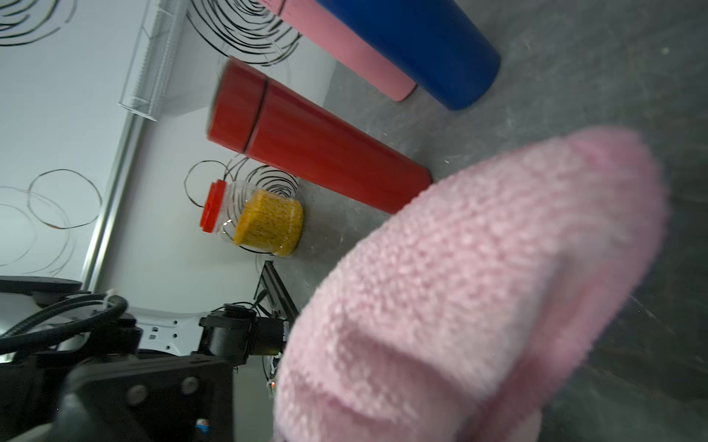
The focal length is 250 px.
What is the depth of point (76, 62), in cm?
51.4
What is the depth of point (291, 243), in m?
0.57
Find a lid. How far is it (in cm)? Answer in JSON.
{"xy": [212, 206], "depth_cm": 49.2}
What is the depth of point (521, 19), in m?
0.23
